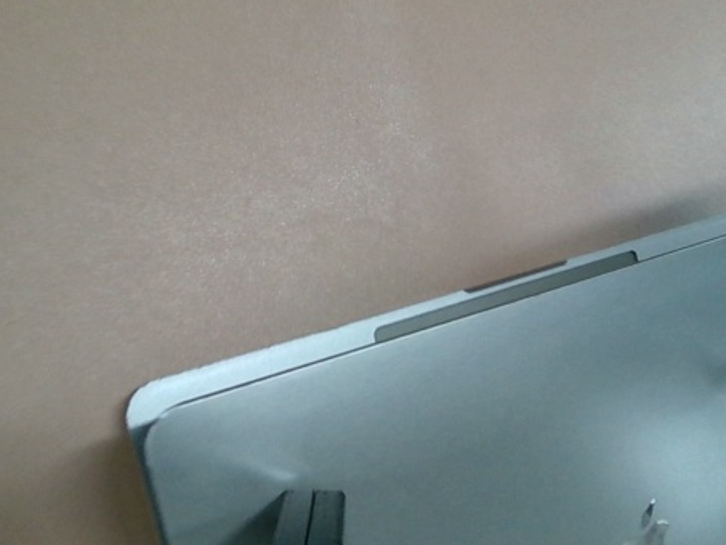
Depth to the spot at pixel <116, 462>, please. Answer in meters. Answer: Approximately 0.171 meters.
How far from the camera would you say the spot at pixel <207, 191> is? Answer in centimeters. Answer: Depth: 19.3 centimeters.
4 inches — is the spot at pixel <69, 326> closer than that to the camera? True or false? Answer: false
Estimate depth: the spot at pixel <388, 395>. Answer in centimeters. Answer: I'd say 17.7 centimeters.
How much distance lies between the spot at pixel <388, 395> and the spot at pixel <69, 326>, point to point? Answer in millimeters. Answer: Looks like 91 millimeters.
